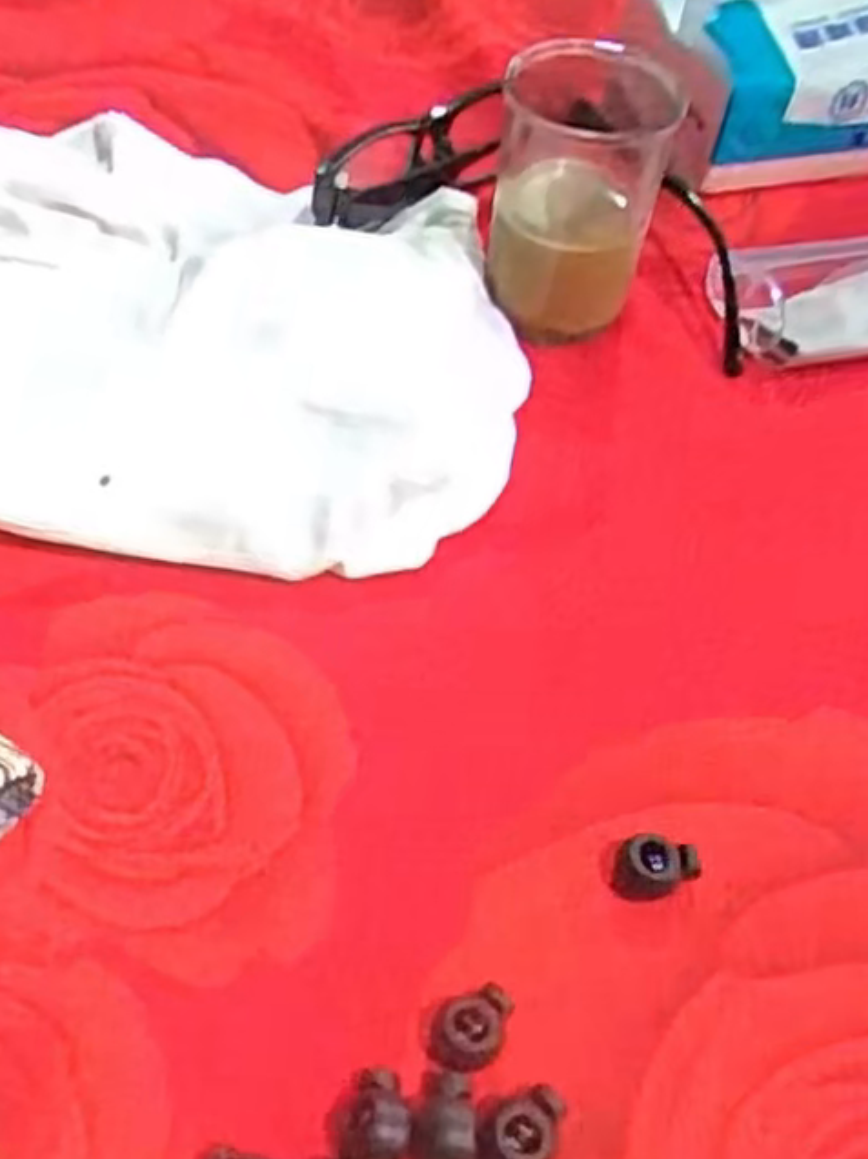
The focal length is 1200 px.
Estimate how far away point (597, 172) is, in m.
0.365
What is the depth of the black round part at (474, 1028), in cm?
26.3
